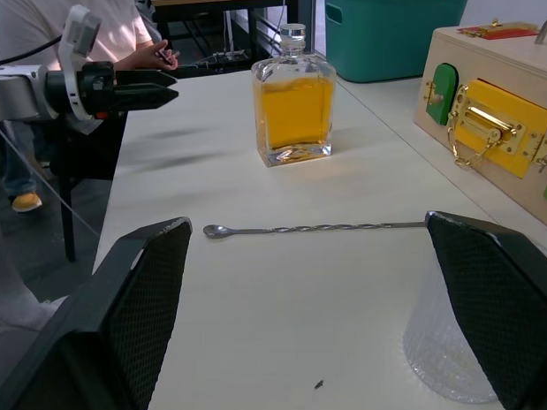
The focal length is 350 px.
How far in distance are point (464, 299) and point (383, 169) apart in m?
0.357

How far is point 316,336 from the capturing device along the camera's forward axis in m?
0.256

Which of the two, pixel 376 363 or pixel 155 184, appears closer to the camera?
pixel 376 363

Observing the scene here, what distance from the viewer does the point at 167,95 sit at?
406 millimetres

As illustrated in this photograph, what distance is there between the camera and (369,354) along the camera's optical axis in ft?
0.800

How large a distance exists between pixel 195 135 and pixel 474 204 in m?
0.369

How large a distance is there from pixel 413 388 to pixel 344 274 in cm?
10.0

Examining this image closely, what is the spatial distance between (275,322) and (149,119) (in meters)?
0.416

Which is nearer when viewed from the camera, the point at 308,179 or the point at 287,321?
the point at 287,321

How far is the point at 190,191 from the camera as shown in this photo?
39.9 cm

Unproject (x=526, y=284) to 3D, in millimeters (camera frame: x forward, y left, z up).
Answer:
(63, -47, -15)

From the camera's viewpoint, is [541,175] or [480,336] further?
[541,175]

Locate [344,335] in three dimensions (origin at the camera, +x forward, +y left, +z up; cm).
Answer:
(25.6, -5.2, -9.6)

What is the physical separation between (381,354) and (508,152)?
0.258 metres

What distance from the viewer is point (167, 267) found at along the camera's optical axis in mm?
83

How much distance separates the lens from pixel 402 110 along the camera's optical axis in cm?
55.2

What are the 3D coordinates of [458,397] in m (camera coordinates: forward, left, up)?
(0.213, -0.114, -0.119)

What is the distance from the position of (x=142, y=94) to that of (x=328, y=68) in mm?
213

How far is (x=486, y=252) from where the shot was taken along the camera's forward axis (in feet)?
0.245

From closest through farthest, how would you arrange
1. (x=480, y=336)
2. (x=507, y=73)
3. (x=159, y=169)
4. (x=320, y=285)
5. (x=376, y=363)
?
(x=480, y=336), (x=376, y=363), (x=320, y=285), (x=507, y=73), (x=159, y=169)

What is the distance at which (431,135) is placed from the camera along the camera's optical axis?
0.475 meters

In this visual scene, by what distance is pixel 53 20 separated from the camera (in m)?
0.804

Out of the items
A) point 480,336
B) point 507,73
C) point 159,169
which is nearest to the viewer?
point 480,336
